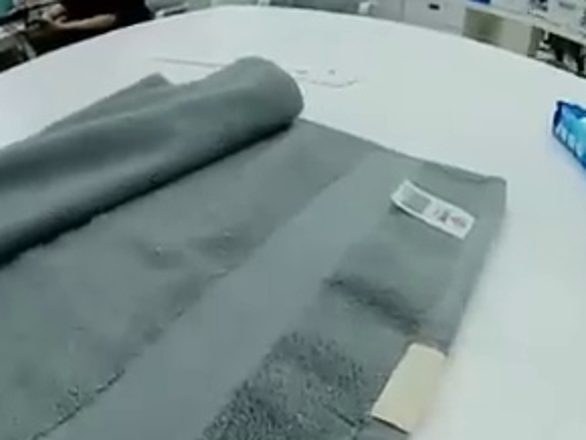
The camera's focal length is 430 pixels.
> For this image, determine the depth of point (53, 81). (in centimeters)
55.1
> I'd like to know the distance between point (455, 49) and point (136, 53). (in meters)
0.553
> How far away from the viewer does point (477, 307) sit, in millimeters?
177
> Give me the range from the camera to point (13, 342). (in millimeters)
147
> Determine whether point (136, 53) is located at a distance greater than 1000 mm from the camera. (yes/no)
no
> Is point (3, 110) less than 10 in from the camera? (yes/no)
no
